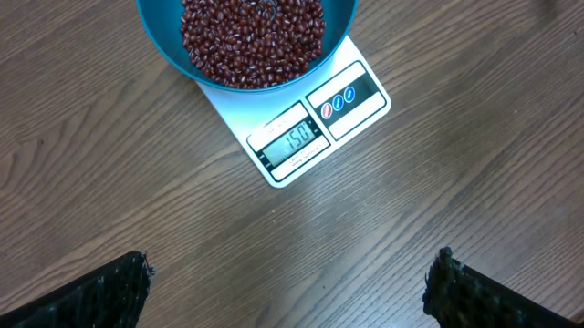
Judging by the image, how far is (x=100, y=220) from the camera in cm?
31.2

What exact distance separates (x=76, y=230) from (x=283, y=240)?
0.723 ft

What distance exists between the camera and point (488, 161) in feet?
1.06

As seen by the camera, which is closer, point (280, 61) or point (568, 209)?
point (280, 61)

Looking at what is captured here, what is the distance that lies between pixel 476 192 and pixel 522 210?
0.05 meters

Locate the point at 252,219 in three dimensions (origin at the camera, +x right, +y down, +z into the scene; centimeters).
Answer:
(-4.4, 5.8, 31.5)

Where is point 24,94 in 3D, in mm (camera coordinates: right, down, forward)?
(-290, -76, 316)

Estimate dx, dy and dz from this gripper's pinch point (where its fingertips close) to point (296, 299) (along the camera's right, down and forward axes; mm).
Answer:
(4, 109, 218)

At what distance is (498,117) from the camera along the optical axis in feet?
1.06

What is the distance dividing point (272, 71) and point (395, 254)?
0.744 feet

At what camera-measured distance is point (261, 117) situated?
297mm

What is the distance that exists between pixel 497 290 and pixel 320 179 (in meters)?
0.25

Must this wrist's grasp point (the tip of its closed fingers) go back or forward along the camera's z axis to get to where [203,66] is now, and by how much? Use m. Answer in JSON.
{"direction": "forward", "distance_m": 0.165}

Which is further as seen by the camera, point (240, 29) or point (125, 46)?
point (125, 46)

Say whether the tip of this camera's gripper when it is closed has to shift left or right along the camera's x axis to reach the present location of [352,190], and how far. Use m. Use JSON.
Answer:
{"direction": "right", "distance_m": 0.064}

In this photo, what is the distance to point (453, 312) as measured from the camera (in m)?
0.09

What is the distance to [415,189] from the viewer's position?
1.049 ft

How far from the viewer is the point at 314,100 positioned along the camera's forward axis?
300 mm

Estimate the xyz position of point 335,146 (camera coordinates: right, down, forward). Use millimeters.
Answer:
(43, -19, 305)

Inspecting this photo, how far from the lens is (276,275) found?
0.31 metres

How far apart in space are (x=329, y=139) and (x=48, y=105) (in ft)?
1.00

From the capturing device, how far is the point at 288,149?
30.2cm

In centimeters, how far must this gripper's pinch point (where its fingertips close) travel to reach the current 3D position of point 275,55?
21.1

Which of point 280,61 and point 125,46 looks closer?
point 280,61

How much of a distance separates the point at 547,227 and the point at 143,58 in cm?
47.8
